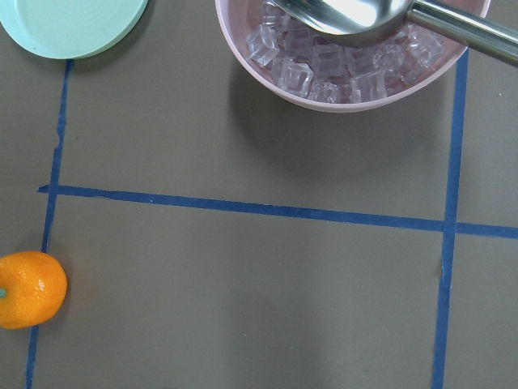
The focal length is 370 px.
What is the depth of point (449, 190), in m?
0.34
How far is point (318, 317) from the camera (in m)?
0.35
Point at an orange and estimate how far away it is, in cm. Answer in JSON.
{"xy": [33, 279], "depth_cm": 35.0}
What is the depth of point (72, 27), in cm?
40.8
